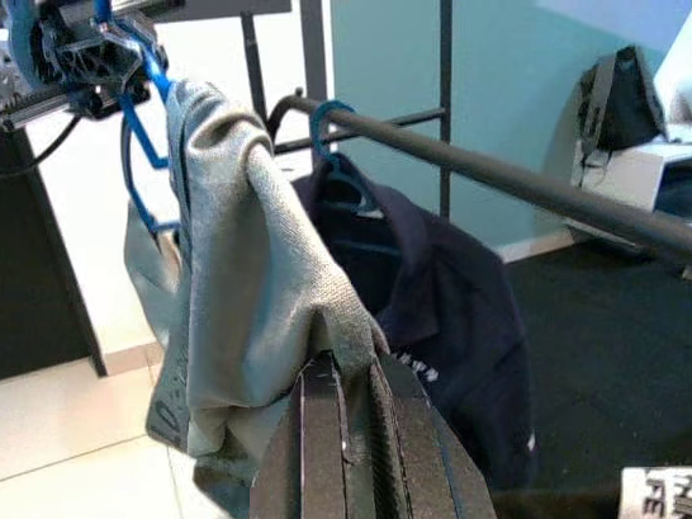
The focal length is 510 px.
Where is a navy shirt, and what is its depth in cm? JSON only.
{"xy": [435, 288], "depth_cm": 50.7}
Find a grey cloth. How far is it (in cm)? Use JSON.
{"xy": [261, 298], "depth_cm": 12.3}
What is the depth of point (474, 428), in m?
0.525
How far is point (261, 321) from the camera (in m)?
0.121
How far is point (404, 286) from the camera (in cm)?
49.5
